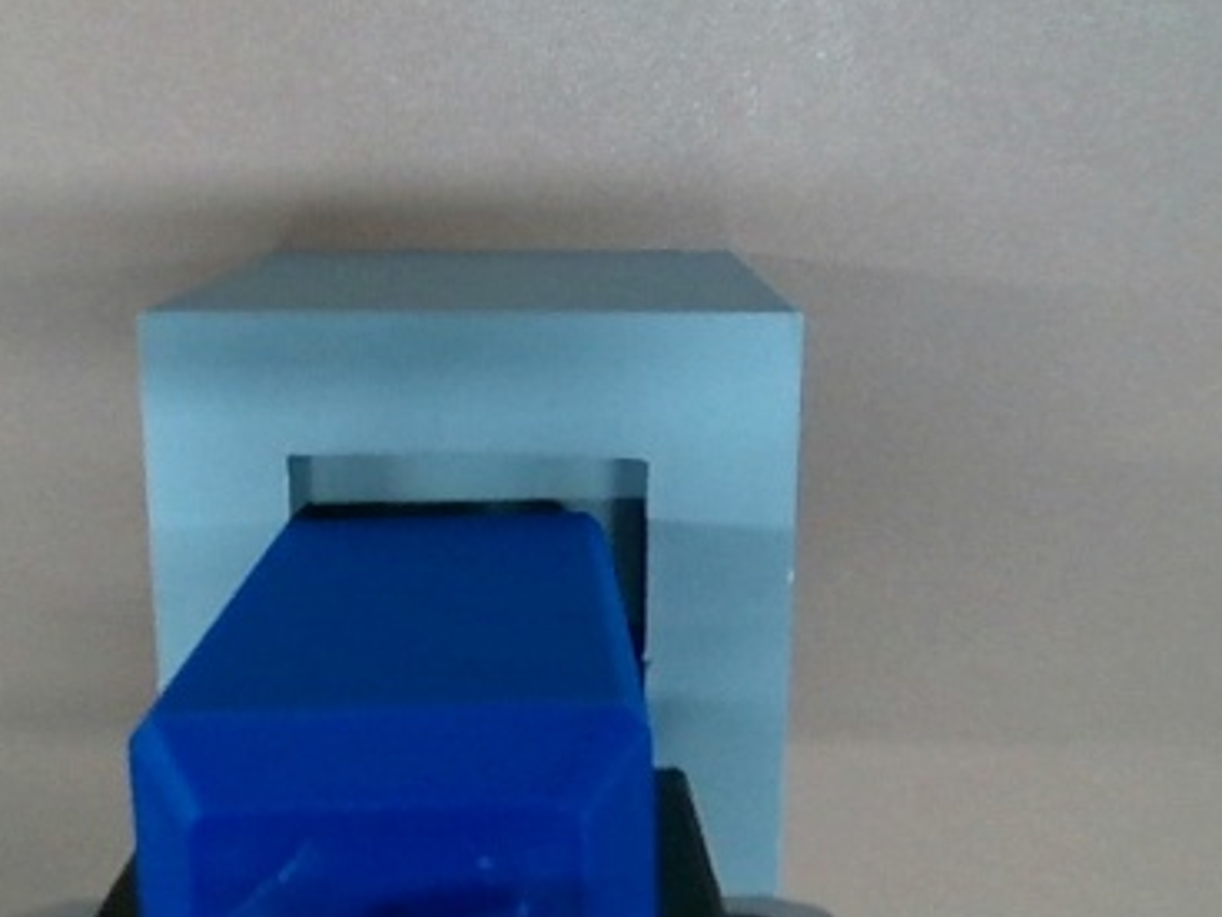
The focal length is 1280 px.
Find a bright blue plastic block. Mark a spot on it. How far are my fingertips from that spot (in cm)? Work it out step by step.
Where the fingertips would meet: pixel (442, 801), depth: about 15.5 cm
Bright blue plastic block: pixel (393, 772), depth: about 11.5 cm
Forward = object depth - fingertip depth = 11.5 - 15.5 = -4.0 cm
Right of the fingertips: about -0.2 cm
Down from the fingertips: about -1.6 cm
Total distance = sqrt(forward^2 + right^2 + down^2) = sqrt((-4.0)^2 + (-0.2)^2 + (-1.6)^2) = 4.3 cm
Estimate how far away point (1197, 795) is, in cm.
26.4
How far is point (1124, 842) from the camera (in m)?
0.267
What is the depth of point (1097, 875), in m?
0.268
